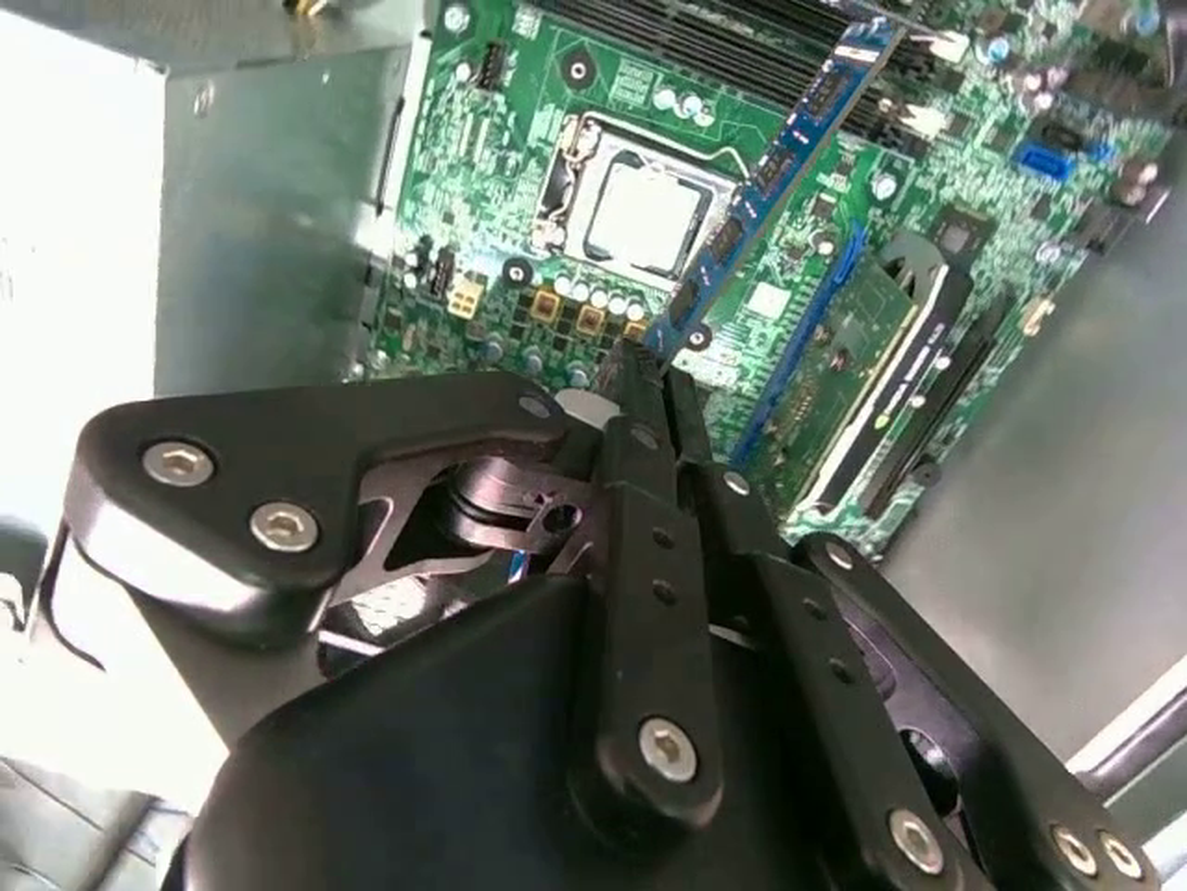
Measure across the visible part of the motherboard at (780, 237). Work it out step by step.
True size ≈ 24.6 cm
Edges: (405, 168), (1060, 290)
Size in pixels = √((1060 - 405)² + (290 - 168)²) = 666 px
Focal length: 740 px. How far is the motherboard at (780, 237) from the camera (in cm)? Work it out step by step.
Distance from the camera = focal length × true size / size in pixels = 740 × 24.6 / 666 = 27.3 cm
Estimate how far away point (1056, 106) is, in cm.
23.8
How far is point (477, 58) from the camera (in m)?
0.248
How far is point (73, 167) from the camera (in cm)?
13.4
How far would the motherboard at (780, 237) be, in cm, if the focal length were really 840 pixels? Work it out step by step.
Distance from the camera = focal length × true size / size in pixels = 840 × 24.6 / 666 = 31.0 cm
